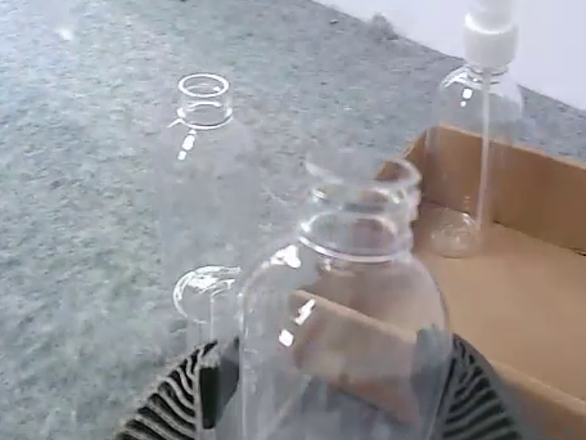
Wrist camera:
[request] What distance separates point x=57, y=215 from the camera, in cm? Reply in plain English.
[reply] Measured from the camera, point x=57, y=215 is 37.2 cm away.
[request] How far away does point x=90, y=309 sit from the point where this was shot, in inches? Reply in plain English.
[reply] The range from the camera to point x=90, y=309 is 12.3 in.
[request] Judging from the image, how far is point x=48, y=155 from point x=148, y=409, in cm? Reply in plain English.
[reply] The vector from point x=48, y=155 to point x=148, y=409 has a length of 36.0 cm.
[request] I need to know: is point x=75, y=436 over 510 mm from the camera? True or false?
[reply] false
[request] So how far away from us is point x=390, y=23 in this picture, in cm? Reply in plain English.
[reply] The depth of point x=390, y=23 is 60.3 cm.
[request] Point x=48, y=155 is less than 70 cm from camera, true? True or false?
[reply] true
